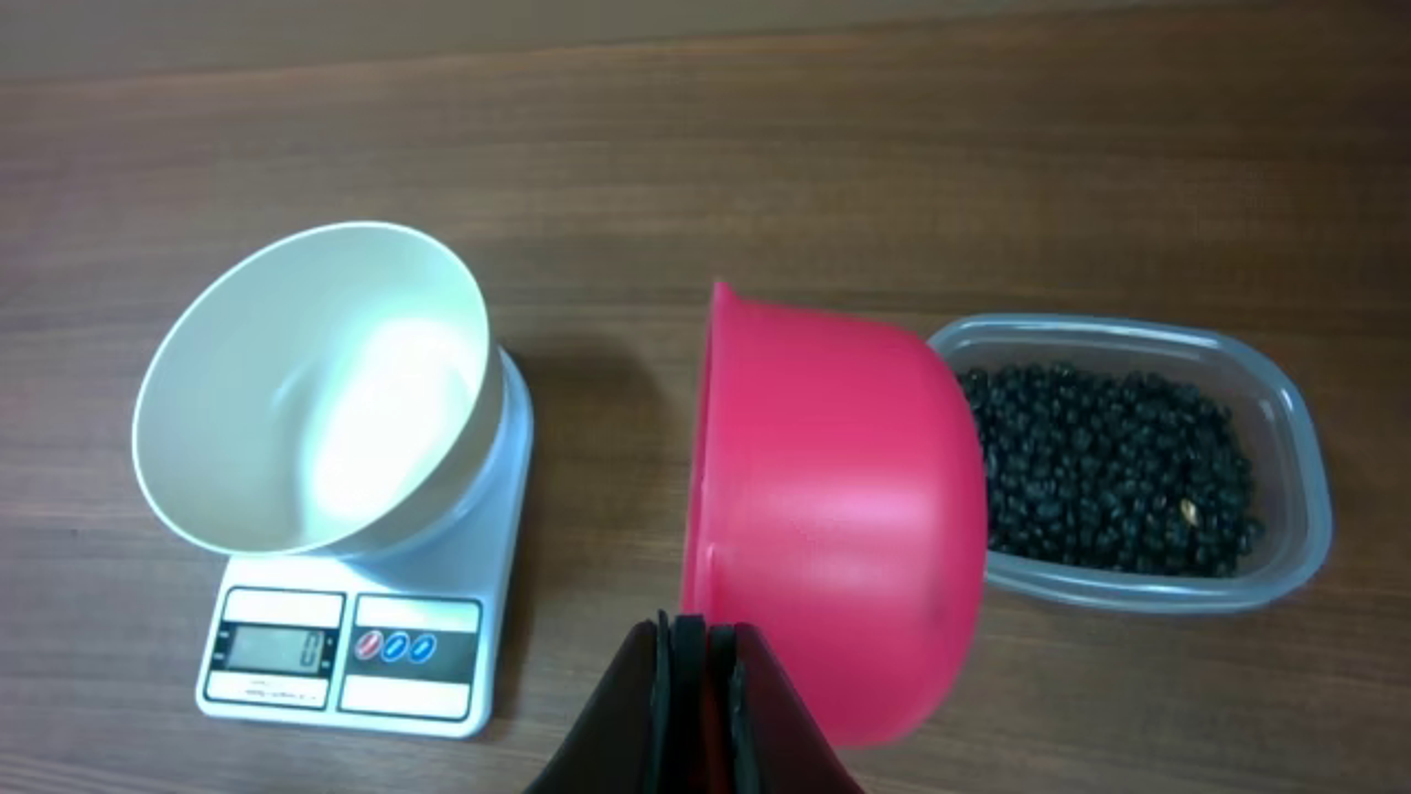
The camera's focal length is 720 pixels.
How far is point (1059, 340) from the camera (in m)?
0.314
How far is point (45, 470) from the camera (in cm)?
43.9
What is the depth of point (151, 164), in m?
0.549
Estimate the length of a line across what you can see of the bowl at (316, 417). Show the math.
Real span ≈ 16.8 cm
Edge pixels: (142, 389), (501, 389)
Span in pixels = 501 - 142 = 359 px
